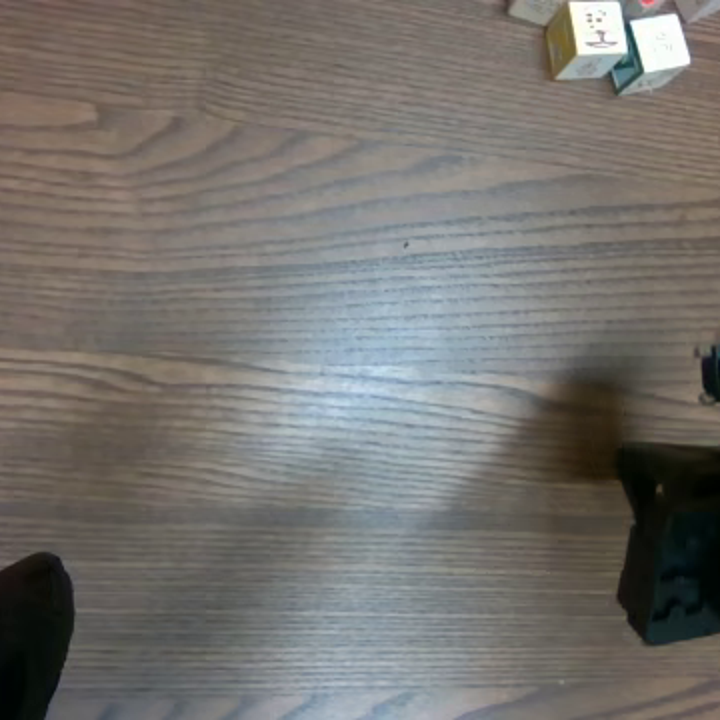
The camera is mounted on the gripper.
| sideways offset of the cube @ (583, 53) from fingertips | right: 9.7 centimeters |
| the cube @ (583, 53) along-axis distance ahead of gripper | 30.9 centimeters |
